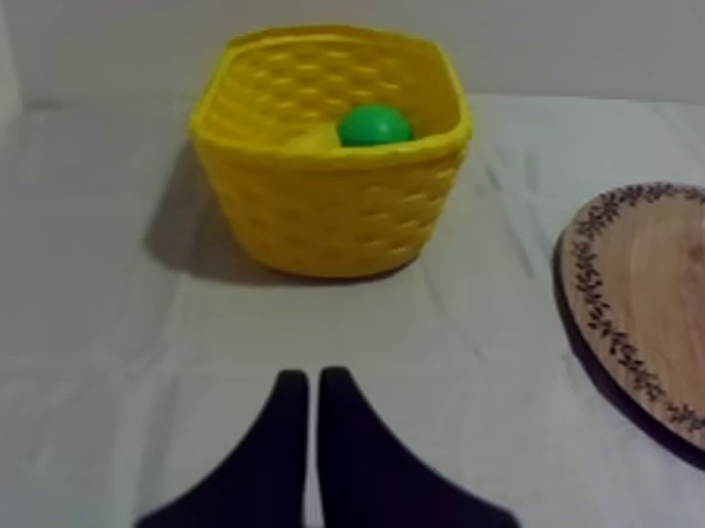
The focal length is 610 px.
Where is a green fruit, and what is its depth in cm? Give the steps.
Pixel: (374, 126)
Edge pixels: (338, 125), (410, 125)
Span in the image = 410 − 338 = 72 px
True span ≈ 5.9 cm
Distance = focal length × true span / span in the image = 610 × 5.9 / 72 = 50.0 cm
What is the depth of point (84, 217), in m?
0.497
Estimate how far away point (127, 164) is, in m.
0.563
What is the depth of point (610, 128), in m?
0.594
